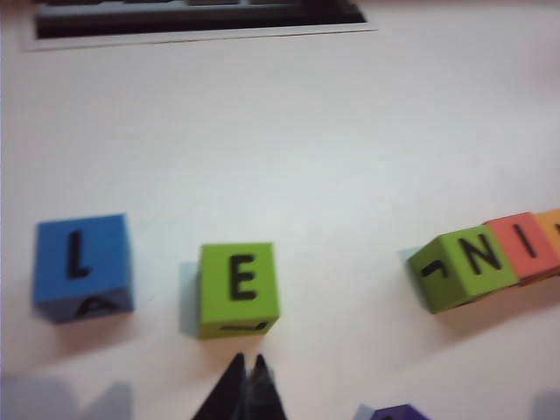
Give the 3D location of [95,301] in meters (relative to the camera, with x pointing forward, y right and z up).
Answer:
(0.251, -0.120, -0.057)

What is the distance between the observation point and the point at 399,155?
417mm

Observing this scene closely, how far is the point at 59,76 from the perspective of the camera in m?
0.368

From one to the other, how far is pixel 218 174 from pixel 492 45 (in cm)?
45.2

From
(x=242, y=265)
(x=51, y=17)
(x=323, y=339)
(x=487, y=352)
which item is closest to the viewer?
(x=242, y=265)

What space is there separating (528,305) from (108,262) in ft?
1.158

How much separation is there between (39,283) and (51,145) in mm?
149

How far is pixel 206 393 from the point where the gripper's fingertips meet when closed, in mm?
198

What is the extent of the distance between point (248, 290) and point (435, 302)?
0.547ft

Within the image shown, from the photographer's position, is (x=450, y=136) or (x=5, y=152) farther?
(x=450, y=136)

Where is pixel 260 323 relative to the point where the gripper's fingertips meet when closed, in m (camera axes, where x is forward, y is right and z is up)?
(0.169, -0.009, -0.037)

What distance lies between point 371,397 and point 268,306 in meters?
0.111

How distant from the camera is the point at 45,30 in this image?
0.390 meters

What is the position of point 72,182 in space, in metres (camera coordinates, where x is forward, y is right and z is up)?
(0.320, -0.172, 0.023)

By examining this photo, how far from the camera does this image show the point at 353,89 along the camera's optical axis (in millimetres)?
450

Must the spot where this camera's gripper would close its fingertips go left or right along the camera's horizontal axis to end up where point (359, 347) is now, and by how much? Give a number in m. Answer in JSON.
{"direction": "right", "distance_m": 0.065}

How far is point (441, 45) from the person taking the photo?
1.743 ft

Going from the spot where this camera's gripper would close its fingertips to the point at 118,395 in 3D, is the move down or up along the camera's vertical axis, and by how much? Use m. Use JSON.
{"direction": "down", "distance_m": 0.080}

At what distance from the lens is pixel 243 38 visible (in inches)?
17.69

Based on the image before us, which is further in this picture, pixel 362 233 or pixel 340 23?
pixel 340 23

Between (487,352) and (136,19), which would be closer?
(487,352)

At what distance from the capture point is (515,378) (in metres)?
0.324

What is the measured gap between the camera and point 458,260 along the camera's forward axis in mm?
307

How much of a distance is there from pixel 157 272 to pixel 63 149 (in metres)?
0.136

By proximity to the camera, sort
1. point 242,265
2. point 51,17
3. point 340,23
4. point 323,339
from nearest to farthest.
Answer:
point 242,265 → point 323,339 → point 51,17 → point 340,23

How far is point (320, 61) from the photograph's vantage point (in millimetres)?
460

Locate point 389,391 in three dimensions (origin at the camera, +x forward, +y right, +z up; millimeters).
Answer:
(296, 76, -134)
